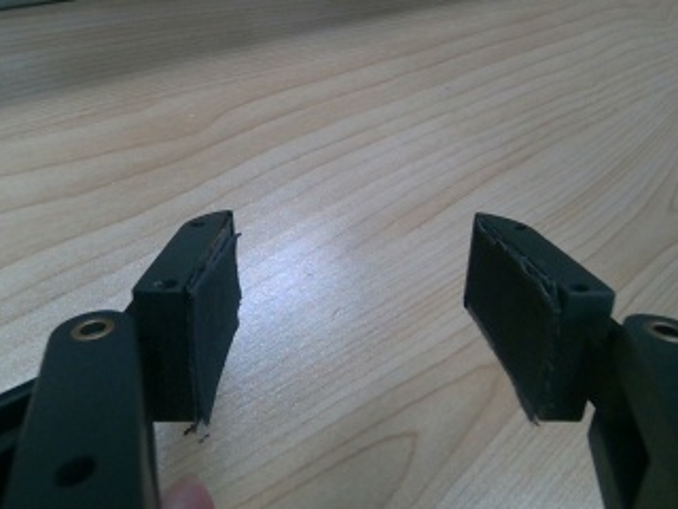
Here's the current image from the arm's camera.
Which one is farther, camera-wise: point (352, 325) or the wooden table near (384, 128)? the wooden table near (384, 128)
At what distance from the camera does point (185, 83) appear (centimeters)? ~17.0 centimeters
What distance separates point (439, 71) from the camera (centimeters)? ~22.2 centimeters
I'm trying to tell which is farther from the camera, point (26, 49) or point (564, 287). point (26, 49)
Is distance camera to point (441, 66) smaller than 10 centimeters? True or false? false
